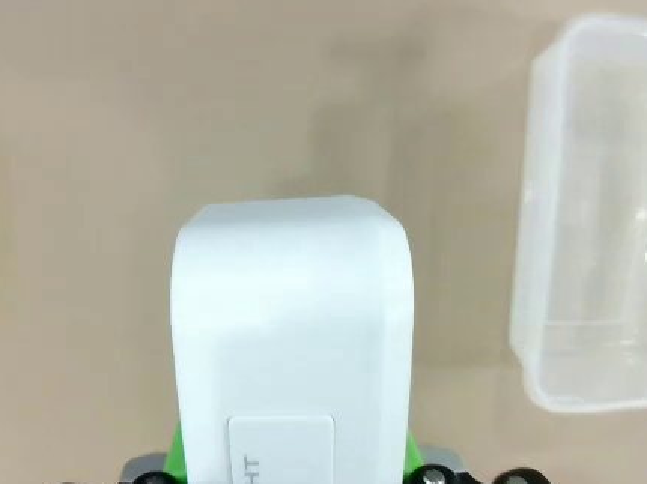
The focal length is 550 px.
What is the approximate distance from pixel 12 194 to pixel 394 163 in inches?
14.19

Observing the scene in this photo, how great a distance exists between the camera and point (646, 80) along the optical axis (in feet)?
1.58

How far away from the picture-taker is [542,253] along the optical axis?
0.41 metres

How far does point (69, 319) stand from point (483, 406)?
424 mm

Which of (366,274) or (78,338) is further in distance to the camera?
(78,338)

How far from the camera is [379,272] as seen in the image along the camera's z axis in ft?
0.32

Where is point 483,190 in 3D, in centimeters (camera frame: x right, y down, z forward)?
(14.8, -4.8, 49.3)

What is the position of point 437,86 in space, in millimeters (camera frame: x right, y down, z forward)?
(103, -140, 475)

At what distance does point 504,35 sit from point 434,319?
0.907 feet

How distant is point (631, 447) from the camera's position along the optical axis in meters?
0.56

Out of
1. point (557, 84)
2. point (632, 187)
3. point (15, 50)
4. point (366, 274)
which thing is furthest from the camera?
point (632, 187)

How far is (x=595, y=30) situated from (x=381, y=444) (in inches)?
15.84

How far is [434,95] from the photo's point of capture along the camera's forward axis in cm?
47.6

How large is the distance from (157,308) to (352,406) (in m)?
0.43

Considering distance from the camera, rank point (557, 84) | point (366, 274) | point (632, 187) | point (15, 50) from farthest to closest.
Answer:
point (632, 187) → point (15, 50) → point (557, 84) → point (366, 274)

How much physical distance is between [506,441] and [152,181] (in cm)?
44.5

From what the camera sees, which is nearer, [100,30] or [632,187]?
[100,30]

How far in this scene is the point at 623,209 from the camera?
1.647 ft

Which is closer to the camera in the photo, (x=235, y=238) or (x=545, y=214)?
(x=235, y=238)

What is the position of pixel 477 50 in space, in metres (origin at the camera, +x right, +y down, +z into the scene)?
(0.143, -0.176, 0.471)

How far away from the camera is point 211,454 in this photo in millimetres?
98

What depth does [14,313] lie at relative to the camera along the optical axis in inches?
19.10

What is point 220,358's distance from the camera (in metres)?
0.10
